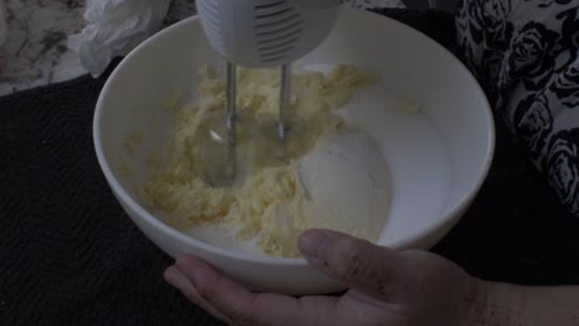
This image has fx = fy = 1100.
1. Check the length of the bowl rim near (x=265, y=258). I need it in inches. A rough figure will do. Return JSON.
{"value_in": 10}
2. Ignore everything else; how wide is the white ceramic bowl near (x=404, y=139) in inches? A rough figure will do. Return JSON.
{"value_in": 11}
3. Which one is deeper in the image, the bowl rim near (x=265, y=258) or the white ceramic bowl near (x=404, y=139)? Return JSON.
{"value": "white ceramic bowl"}
